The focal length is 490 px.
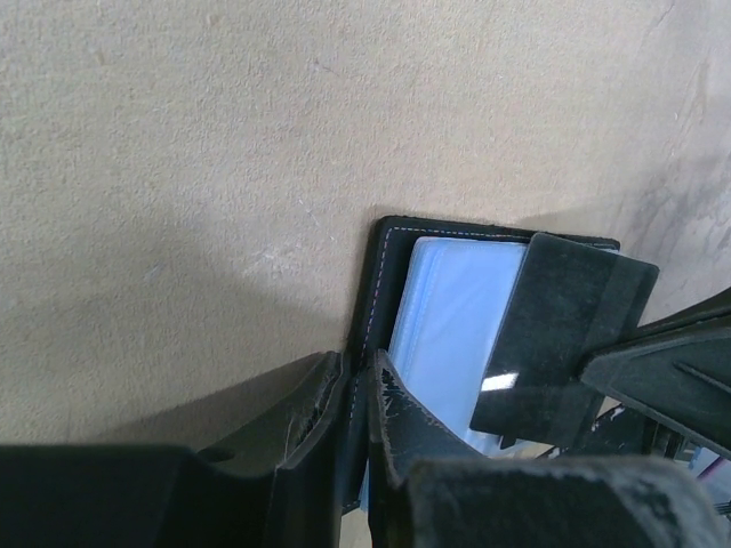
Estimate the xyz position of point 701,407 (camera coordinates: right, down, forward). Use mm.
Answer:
(135, 53, 189)

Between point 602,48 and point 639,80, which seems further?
point 639,80

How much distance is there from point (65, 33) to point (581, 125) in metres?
0.18

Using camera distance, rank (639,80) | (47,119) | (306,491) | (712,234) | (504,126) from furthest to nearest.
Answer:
(712,234)
(639,80)
(504,126)
(47,119)
(306,491)

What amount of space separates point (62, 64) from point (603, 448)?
330 mm

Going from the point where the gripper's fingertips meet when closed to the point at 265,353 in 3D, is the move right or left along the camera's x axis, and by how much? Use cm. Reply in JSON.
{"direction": "left", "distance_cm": 2.5}

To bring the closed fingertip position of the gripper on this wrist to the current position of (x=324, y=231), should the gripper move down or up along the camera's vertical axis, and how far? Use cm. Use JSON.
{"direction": "up", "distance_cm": 3.8}

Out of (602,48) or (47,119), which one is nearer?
(47,119)

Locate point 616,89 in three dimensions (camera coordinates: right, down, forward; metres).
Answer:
(0.106, -0.078, 0.203)

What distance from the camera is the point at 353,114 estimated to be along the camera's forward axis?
131 millimetres

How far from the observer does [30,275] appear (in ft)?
0.32

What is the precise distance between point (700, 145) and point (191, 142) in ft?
0.93

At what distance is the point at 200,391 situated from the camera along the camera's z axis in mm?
127

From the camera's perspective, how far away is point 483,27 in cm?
15.0

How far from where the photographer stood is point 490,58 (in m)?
0.15

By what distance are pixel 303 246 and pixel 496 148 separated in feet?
0.26

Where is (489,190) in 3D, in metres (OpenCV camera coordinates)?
(0.044, -0.030, 0.172)

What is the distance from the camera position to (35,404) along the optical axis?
0.10 meters

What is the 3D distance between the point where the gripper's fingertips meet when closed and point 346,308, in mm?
16

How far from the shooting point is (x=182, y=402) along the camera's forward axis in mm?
125

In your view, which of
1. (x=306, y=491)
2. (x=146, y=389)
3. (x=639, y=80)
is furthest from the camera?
(x=639, y=80)

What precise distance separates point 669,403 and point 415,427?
15.8 cm

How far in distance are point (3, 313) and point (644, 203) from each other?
0.27 meters

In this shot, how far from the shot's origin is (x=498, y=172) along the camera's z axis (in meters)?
0.17

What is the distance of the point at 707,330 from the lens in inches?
7.14

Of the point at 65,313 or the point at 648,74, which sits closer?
the point at 65,313

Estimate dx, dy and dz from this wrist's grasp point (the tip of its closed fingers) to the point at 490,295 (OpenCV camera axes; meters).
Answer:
(0.048, -0.019, 0.031)
